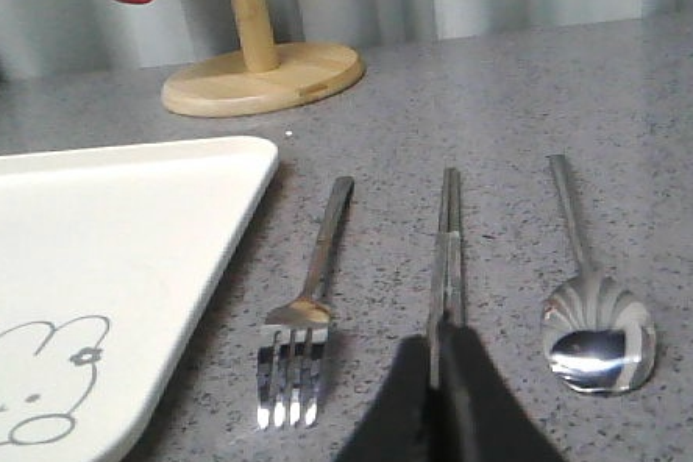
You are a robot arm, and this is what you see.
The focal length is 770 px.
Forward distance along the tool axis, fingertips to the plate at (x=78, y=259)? 21.9 cm
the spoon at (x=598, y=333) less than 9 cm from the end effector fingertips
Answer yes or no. no
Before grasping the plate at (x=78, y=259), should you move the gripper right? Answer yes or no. no
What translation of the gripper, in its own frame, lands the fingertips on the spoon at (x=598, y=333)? 5.3 cm right / 6.5 cm down / 12.1 cm forward
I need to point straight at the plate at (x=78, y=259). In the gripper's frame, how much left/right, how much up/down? 16.3 cm left / 8.8 cm down
